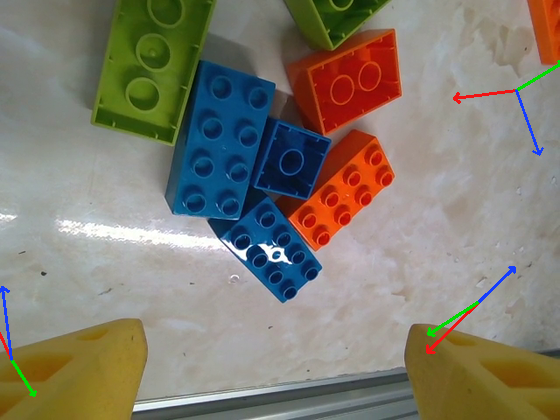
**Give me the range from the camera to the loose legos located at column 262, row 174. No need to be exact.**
approx. 6 inches

